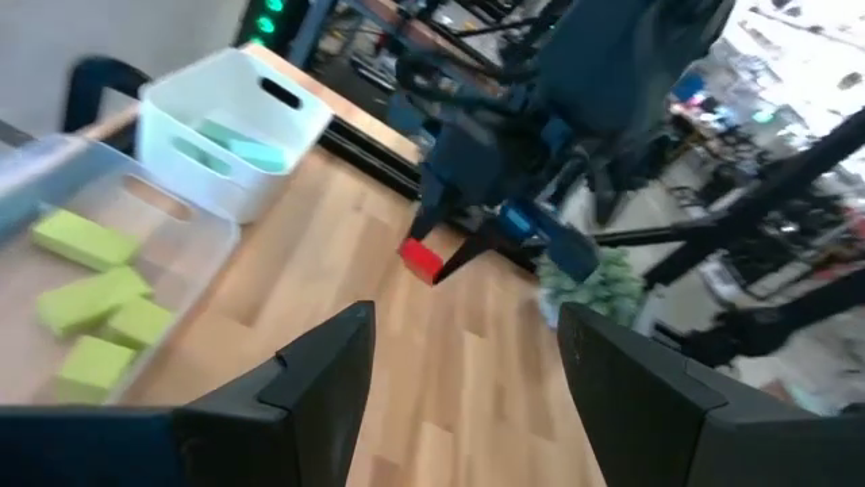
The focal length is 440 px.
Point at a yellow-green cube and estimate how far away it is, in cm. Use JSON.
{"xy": [137, 325], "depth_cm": 29.2}
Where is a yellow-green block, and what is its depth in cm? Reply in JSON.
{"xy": [97, 363], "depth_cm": 26.6}
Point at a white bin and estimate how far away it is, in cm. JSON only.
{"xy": [230, 92], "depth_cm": 52.3}
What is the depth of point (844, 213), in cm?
391.3
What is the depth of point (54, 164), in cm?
31.8
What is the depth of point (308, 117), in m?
0.543
